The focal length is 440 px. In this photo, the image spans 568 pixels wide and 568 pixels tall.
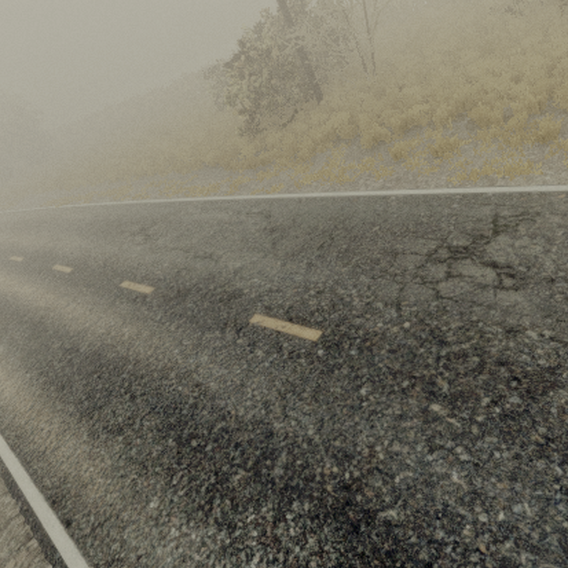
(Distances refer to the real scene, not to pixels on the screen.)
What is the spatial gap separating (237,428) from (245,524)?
119 centimetres

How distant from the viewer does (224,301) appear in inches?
317

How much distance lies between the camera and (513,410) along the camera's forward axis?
13.4ft

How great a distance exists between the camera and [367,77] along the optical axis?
13.9 meters

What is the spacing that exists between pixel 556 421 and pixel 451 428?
925 millimetres

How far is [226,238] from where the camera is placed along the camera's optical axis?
10.2 meters

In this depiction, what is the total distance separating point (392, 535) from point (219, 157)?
1421cm

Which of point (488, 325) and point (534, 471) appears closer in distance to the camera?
point (534, 471)

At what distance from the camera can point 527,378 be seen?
4222 millimetres

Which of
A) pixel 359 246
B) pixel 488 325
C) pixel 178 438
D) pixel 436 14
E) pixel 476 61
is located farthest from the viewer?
pixel 436 14

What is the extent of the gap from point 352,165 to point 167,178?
32.7 feet

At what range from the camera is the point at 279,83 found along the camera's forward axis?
1593 cm

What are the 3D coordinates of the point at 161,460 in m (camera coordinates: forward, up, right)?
(6.02, -2.22, -1.53)

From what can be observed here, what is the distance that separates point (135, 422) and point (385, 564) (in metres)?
4.27

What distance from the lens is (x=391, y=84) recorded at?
13.5 meters

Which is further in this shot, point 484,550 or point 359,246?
point 359,246

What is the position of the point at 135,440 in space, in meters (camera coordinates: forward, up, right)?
(6.55, -2.14, -2.03)

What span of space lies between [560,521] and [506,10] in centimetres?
1527

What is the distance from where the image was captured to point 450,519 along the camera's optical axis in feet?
12.3

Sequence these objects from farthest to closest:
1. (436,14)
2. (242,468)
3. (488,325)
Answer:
(436,14) > (242,468) > (488,325)

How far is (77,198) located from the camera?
72.6ft
